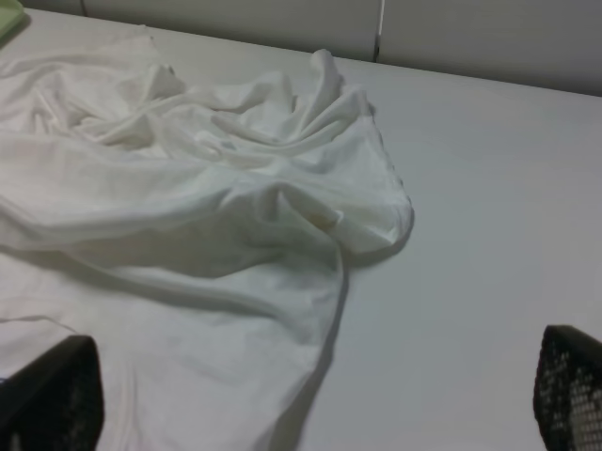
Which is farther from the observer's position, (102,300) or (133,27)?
(133,27)

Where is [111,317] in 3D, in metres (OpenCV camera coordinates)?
(-0.140, 0.066, 0.426)

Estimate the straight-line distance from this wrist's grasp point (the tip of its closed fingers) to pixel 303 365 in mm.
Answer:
251

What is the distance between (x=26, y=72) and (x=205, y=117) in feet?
0.73

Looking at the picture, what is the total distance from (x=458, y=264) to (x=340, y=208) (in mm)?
105

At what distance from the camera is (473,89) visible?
631 millimetres

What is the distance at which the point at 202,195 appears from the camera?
0.40 m

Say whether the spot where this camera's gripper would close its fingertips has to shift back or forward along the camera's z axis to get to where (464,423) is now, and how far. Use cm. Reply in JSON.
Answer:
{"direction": "forward", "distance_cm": 22.0}

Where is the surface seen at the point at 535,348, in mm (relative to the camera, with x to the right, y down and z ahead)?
(157, 79, 378)

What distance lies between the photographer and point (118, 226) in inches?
16.27

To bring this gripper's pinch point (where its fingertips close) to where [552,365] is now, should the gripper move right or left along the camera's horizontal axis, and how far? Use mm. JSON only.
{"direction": "right", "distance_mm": 46}

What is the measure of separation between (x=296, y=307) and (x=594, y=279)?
0.727 feet

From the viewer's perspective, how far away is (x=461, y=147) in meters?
0.55

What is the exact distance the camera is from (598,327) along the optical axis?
385 millimetres

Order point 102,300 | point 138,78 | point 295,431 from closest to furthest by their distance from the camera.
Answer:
point 295,431 → point 102,300 → point 138,78

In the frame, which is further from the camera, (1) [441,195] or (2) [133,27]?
(2) [133,27]

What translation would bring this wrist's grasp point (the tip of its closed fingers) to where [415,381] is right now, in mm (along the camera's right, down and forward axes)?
(68, 65, 237)

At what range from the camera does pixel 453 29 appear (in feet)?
2.12

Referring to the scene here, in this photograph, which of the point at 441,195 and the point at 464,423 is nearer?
the point at 464,423

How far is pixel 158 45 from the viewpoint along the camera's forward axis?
70.2 centimetres

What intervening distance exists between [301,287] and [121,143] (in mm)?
253

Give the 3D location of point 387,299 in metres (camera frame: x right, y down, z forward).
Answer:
(0.062, 0.050, 0.399)

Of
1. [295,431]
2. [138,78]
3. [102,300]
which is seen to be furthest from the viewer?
[138,78]

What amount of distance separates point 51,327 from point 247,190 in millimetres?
178

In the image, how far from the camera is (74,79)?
62.5 centimetres

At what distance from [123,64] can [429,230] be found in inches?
16.25

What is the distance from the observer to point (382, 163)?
1.716 feet
